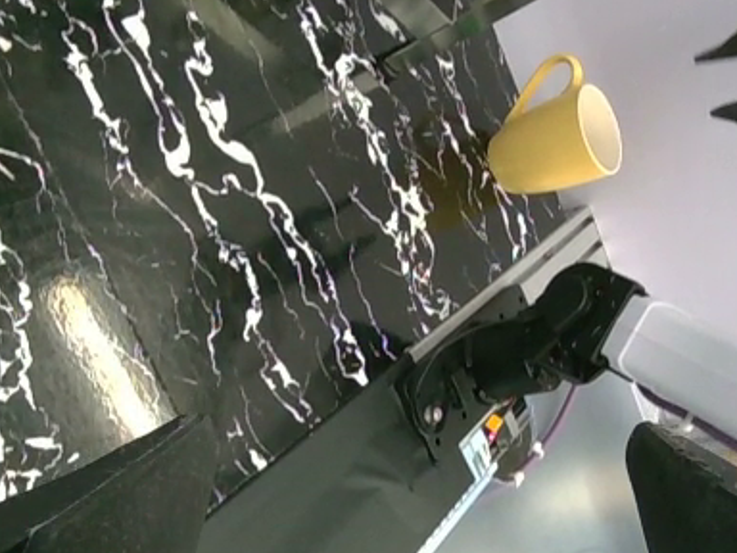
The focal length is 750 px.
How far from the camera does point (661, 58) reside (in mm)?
735

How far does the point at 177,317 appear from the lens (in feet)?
1.384

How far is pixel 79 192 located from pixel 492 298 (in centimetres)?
36.6

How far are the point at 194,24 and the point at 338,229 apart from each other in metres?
0.157

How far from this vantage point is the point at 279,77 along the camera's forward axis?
0.524m

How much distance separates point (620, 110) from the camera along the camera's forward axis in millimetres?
778

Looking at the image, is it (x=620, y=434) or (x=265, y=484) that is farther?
(x=620, y=434)

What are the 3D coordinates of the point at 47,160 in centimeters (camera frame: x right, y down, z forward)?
(-15.9, -5.7, 39.0)

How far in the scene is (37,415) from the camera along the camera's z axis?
35.5cm

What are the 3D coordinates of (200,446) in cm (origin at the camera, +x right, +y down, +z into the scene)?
(-3.1, 3.1, 13.9)

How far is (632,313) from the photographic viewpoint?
1.615 ft

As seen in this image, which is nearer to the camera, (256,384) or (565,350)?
(256,384)

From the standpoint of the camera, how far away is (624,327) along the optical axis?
49.2 centimetres

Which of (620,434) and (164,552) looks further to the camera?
(620,434)

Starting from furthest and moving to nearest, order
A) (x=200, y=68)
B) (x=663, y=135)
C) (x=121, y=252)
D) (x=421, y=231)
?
(x=663, y=135)
(x=421, y=231)
(x=200, y=68)
(x=121, y=252)

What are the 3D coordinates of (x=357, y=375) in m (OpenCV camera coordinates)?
(-0.006, 0.068, 0.513)

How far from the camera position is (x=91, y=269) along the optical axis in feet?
1.285

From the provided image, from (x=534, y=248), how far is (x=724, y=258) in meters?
0.220

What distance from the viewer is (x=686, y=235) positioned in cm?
78.6

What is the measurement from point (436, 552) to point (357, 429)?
0.374 feet

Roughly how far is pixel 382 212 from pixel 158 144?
0.187m

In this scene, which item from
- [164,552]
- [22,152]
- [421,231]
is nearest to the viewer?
[164,552]

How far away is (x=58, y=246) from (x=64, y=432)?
0.091 metres
